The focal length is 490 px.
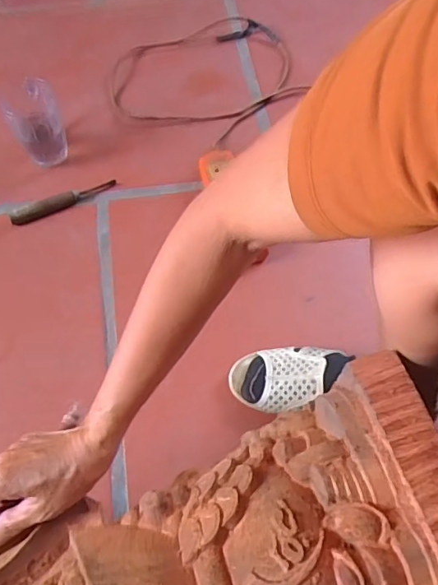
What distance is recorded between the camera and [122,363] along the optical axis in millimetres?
385

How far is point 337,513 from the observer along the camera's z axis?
0.36m

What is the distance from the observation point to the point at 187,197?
0.77 meters

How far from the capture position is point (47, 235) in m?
0.74

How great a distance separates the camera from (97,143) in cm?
82.2

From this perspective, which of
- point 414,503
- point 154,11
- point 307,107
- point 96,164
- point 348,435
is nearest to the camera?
point 307,107

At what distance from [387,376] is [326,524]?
0.415ft

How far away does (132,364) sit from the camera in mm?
379

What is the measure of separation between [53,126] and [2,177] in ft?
0.47

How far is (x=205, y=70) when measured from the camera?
0.92 meters

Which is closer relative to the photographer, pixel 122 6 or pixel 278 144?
pixel 278 144

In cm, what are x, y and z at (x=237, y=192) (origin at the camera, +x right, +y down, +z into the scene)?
(1.1, -6.2, 30.6)

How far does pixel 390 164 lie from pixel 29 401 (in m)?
0.56

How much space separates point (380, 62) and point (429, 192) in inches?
2.27

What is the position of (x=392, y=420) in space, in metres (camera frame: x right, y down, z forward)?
(0.137, 0.102, 0.386)

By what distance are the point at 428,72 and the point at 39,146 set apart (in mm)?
697

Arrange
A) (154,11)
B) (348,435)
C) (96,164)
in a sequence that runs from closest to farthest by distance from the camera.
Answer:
(348,435), (96,164), (154,11)

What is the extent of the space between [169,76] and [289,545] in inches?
32.93

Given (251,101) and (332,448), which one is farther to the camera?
(251,101)

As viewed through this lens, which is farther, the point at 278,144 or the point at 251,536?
the point at 251,536

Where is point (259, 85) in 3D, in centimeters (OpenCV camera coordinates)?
(7.2, -37.3, 90.1)

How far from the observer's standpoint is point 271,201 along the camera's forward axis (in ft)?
0.91

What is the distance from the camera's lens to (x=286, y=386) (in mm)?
582
